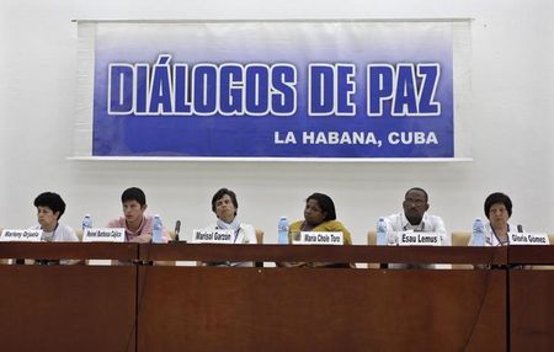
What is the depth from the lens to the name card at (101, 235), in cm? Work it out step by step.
Edges: (82, 235), (125, 235)
Real size across the view: about 19.3 cm
Apparent size = 125 - 82 = 43 px
Focal length: about 710 px
Distance = focal length * real size / apparent size = 710 * 19.3 / 43 = 318.7 cm
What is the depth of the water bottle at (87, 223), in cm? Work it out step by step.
Edges: (87, 214), (87, 229)
Real size across the view: about 8.3 cm
Apparent size = 229 - 214 = 15 px
Distance = focal length * real size / apparent size = 710 * 8.3 / 15 = 392.9 cm
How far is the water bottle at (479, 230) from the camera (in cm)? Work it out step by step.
Edges: (479, 218), (479, 245)
Real size across the view: about 13.7 cm
Apparent size = 245 - 218 = 27 px
Distance = focal length * real size / apparent size = 710 * 13.7 / 27 = 360.3 cm
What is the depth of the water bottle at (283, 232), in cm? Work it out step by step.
Edges: (283, 216), (283, 244)
Real size across the view: about 14.0 cm
Apparent size = 244 - 216 = 28 px
Distance = focal length * real size / apparent size = 710 * 14.0 / 28 = 355.0 cm
